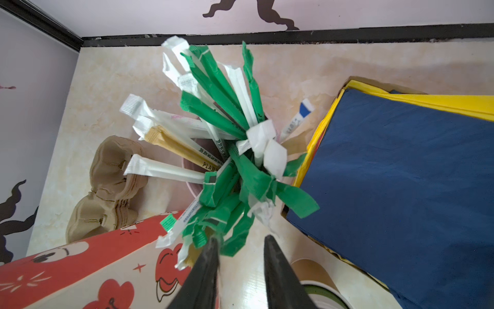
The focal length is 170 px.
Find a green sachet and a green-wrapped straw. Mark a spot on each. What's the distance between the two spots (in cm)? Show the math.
Green sachet: at (201, 52), depth ≈ 12.3 cm
Green-wrapped straw: at (247, 55), depth ≈ 12.1 cm
Difference across the image ≈ 3.3 cm
Depth difference = 12.3 - 12.1 = 0.2 cm
Total distance = sqrt(difference across the image^2 + depth difference^2) = sqrt(3.3^2 + 0.2^2) = 3.3 cm
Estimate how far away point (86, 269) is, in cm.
13.0
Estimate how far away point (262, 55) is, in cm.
34.0
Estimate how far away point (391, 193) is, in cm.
21.4
